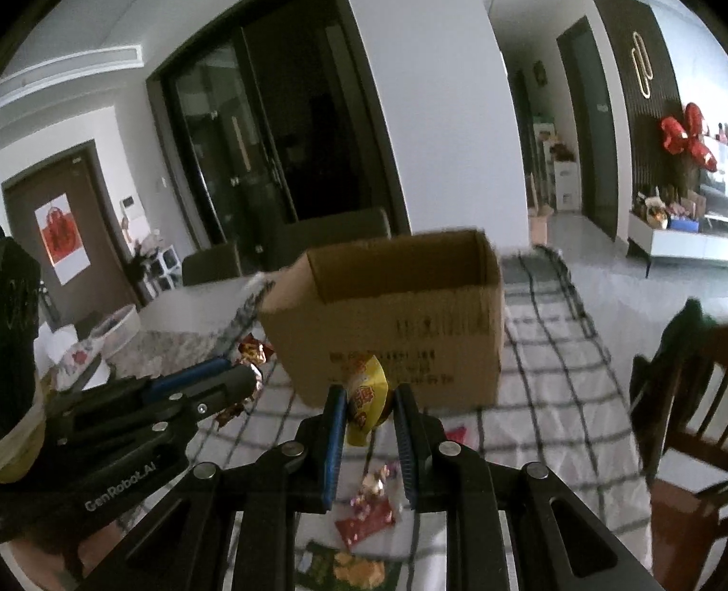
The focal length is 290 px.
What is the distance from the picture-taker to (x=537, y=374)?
291 mm

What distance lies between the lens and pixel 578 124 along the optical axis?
2118 millimetres

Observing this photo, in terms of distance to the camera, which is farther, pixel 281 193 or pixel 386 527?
pixel 281 193

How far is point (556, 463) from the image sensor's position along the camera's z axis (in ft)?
0.630

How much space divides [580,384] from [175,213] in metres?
2.372

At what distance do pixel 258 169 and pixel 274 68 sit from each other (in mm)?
655

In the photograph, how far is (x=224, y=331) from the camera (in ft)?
1.939

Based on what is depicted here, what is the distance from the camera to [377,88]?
109.4 cm

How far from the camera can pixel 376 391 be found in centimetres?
10.7

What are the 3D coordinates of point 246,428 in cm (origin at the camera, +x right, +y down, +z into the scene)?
(-15.5, 17.1, 33.4)

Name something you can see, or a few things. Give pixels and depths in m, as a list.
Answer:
- yellow packet [366, 399]: 0.106 m

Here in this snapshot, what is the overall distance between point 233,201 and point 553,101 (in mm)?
3727

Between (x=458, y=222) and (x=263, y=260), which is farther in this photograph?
(x=263, y=260)

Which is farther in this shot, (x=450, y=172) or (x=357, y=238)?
(x=450, y=172)

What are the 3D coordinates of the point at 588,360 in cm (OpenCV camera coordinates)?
(27.5, 7.5, 27.6)

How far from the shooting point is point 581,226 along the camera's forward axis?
90.31 inches

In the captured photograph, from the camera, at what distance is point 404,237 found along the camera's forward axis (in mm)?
351

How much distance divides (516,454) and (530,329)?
0.195m
